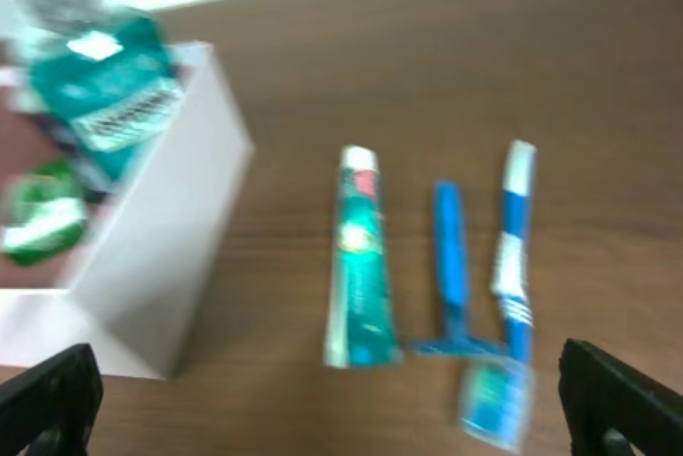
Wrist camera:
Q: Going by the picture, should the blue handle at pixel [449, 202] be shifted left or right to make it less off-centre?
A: Left
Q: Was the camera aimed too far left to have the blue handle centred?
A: Yes
